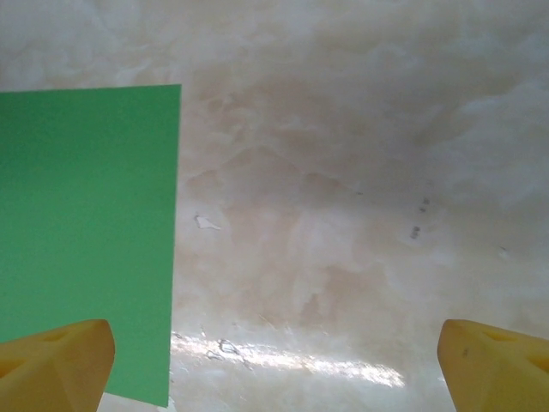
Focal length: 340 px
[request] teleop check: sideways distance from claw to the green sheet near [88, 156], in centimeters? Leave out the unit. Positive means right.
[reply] -12
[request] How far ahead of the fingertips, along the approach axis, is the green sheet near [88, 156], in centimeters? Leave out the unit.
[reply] 14
